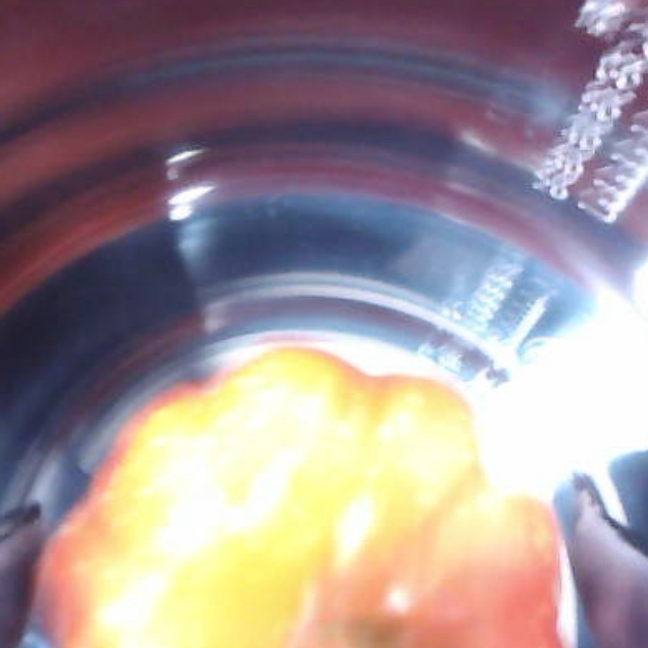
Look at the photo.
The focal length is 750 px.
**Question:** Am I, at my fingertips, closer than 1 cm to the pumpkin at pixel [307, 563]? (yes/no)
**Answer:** No

